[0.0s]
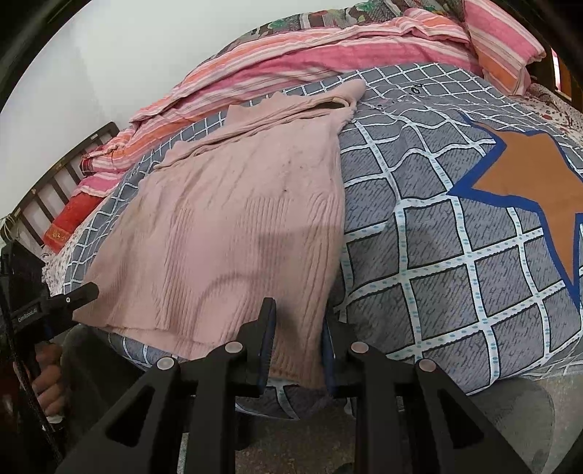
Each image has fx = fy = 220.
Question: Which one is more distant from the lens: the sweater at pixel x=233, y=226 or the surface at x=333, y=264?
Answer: The sweater at pixel x=233, y=226

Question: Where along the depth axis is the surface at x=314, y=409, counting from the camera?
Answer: Around 3.8 inches

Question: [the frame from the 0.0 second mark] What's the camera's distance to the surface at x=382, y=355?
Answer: Around 2.8 inches

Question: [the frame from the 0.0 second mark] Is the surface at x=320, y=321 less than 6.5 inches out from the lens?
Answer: Yep

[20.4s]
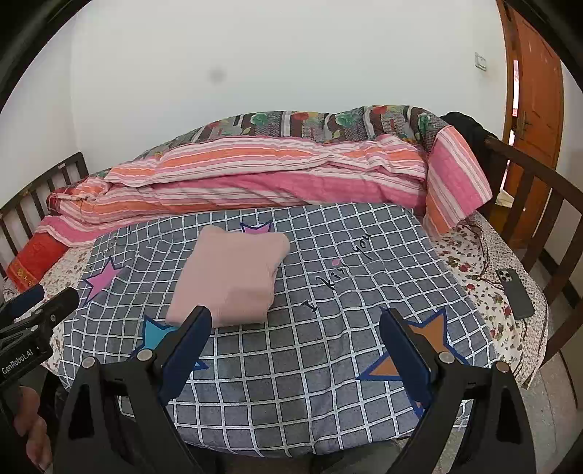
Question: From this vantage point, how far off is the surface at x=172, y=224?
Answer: Around 22.6 inches

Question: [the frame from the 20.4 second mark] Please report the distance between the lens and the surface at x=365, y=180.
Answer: Around 22.2 inches

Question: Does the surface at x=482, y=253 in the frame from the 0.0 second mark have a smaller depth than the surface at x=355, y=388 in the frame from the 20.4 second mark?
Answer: Yep

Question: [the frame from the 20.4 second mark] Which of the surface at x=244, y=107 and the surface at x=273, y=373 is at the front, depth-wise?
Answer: The surface at x=273, y=373

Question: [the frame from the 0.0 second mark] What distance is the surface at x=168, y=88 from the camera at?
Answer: Around 28.2 inches

